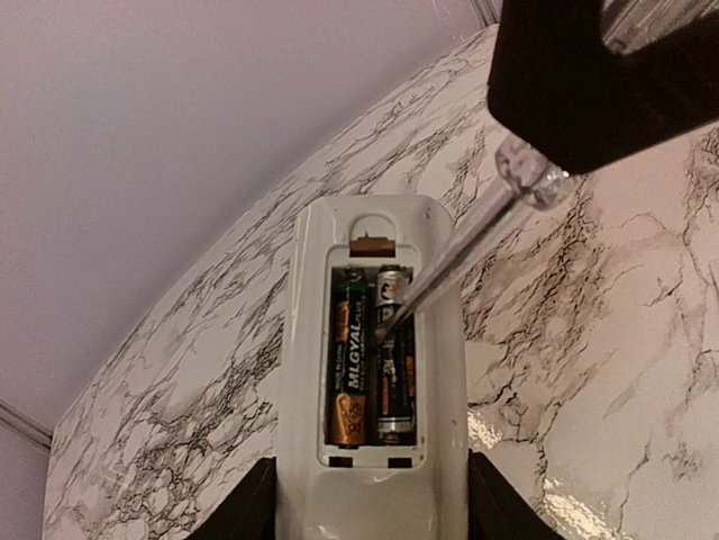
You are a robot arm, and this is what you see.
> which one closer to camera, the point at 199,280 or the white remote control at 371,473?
the white remote control at 371,473
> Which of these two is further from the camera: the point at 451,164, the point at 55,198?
the point at 55,198
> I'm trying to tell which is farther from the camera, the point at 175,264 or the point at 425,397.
the point at 175,264
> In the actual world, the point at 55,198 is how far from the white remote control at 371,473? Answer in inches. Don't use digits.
twenty-three inches
